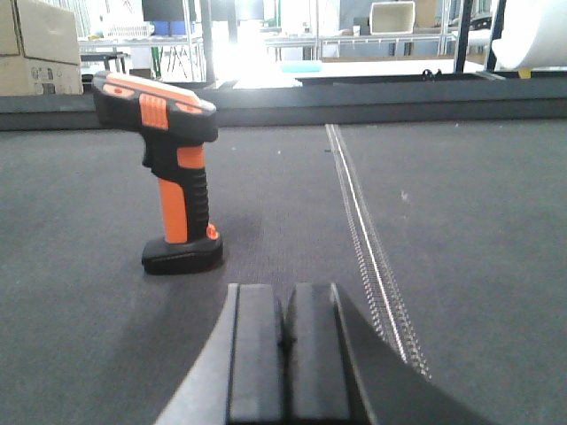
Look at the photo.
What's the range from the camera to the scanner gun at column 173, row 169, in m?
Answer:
Close to 0.397 meters.
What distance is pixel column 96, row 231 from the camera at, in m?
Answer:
About 0.521 meters.
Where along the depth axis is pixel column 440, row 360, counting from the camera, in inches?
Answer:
That's 12.3 inches.
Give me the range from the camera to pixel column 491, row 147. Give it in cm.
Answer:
Looks like 77.7 centimeters.
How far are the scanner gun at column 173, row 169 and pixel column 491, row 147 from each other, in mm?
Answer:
Roughly 603 millimeters in a straight line.
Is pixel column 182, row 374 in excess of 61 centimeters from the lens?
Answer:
No.
